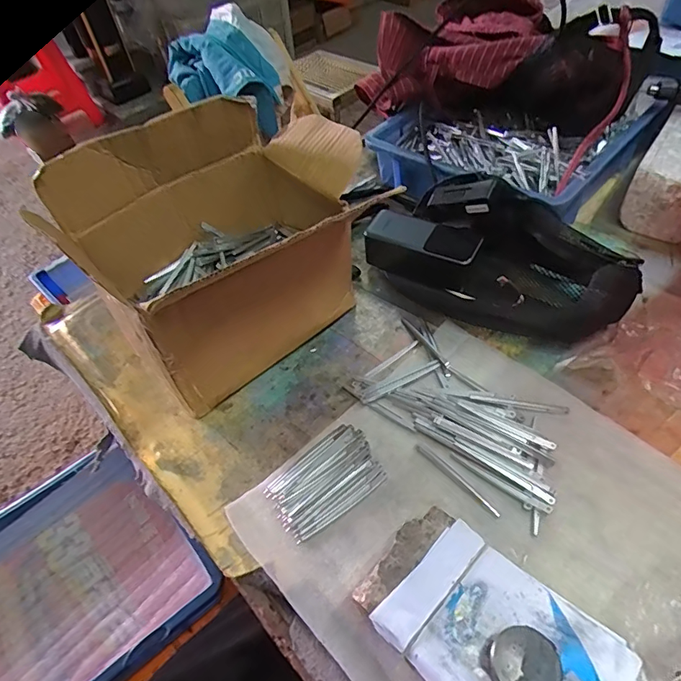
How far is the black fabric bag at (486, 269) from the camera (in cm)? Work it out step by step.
Edge pixels: (384, 209), (597, 332)
True span ≈ 27.8 cm
Span in pixels = √((597 − 384)² + (332 − 209)²) = 246 px
Focal length ≈ 480 px
Depth = focal length × true span / span in pixels = 480 × 27.8 / 246 = 54.2 cm
